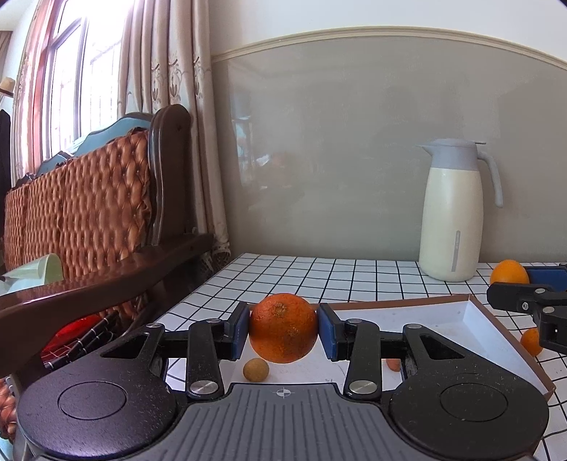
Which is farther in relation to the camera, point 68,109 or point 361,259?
point 68,109

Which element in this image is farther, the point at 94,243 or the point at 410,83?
the point at 94,243

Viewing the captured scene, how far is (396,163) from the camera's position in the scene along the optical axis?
573mm

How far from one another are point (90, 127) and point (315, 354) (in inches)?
55.65

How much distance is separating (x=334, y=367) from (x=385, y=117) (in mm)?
531

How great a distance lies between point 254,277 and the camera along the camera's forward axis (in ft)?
1.829

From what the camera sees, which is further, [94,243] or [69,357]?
[94,243]

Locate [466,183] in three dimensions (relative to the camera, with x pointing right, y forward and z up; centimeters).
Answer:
(33.7, 41.2, 9.1)

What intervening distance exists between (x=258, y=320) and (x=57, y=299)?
32.7 cm

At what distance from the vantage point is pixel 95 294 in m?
0.338

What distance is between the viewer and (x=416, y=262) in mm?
569

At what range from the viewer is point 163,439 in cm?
3.8

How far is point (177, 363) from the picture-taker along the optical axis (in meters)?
0.293

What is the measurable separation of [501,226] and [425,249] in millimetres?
259

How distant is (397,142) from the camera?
56.1 cm

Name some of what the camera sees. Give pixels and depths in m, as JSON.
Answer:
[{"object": "cream thermos jug", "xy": [453, 210], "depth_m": 0.428}, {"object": "brown-rimmed white tray", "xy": [443, 316], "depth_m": 0.324}, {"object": "small yellowish round fruit", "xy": [255, 370], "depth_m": 0.258}, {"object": "checked table", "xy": [320, 272], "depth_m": 0.560}]

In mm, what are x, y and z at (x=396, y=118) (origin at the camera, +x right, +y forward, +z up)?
(259, 547, 261)

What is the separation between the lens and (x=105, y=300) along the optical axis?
14.11 inches
